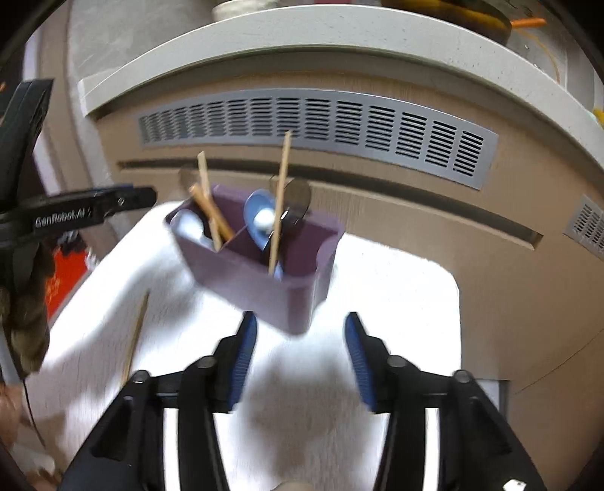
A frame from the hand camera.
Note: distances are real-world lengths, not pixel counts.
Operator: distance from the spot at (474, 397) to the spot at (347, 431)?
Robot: about 16.6 centimeters
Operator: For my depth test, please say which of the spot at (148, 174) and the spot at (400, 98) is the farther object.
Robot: the spot at (148, 174)
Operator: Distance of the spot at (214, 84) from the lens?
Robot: about 24.4 centimeters
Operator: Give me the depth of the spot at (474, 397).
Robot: about 5.2 centimeters
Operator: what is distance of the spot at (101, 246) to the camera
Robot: about 47.8 centimeters
